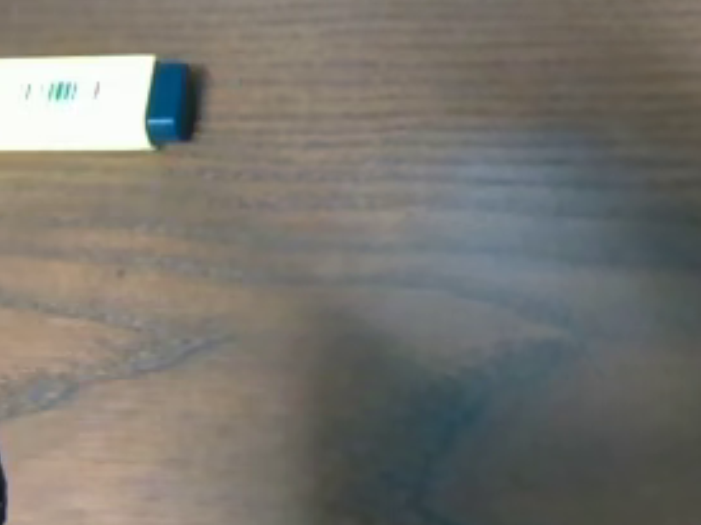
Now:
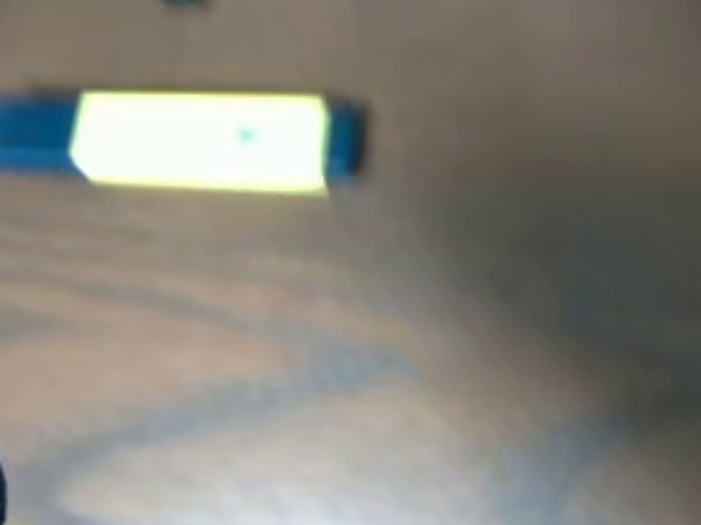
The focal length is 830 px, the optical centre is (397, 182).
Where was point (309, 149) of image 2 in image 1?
[134, 103]
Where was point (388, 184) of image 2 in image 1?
[226, 147]
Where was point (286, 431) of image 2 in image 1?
[92, 429]
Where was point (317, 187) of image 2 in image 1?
[141, 147]
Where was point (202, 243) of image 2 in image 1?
[6, 222]
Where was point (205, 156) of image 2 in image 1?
[11, 116]
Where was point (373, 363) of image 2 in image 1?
[202, 341]
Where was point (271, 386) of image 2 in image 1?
[77, 376]
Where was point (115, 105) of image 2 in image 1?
out of view
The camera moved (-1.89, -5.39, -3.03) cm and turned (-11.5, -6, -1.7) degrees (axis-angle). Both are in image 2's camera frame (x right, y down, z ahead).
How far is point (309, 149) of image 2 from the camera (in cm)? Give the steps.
Same point in image 1: (134, 103)
Lens distortion: small
Corrected for the turn = (134, 103) rotated by (11.5, 6, 1.7) degrees = (223, -73)
Disparity in y = -73 - 149 = -222 px
Pixels from centre = -73 - 182 = -255 px
Depth = (focal length * move down - pixels from centre * move ahead) / disparity = (830 * (-5.39) - (-255) * (-3.03)) / (-222) = (-4473.7 - 772.65) / (-222) = -5246.35 / (-222) = 23.6 cm
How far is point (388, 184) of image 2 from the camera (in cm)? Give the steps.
Same point in image 1: (226, 147)
Lens distortion: small
Corrected for the turn = (226, 147) rotated by (11.5, 6, 1.7) degrees = (315, -26)
Disparity in y = -26 - 184 = -210 px
Pixels from centre = -26 - 182 = -208 px
Depth = (focal length * move down - pixels from centre * move ahead) / disparity = (830 * (-5.39) - (-208) * (-3.03)) / (-210) = (-4473.7 - 630.24) / (-210) = -5103.94 / (-210) = 24.3 cm
